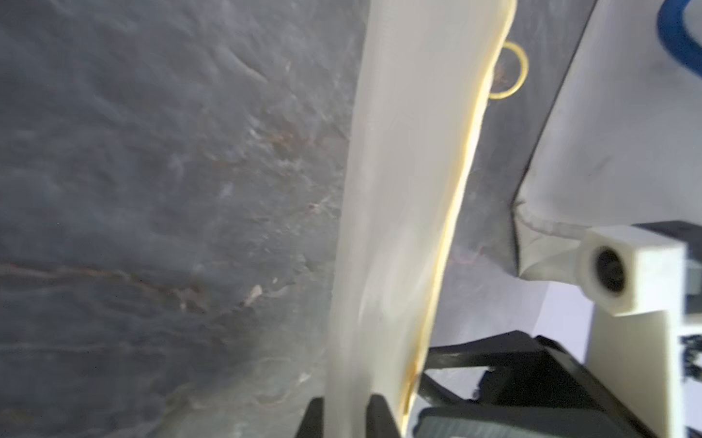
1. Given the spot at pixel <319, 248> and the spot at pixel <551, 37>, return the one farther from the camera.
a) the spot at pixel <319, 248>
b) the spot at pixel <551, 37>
b
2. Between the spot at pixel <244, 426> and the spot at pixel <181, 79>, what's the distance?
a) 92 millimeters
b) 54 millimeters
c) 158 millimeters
a
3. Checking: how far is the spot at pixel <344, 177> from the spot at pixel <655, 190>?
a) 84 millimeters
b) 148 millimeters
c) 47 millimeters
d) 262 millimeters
d
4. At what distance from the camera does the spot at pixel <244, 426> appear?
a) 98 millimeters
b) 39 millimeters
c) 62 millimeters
a
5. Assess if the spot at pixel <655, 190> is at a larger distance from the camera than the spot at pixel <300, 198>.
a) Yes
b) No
a
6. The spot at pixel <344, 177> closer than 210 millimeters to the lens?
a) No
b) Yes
b
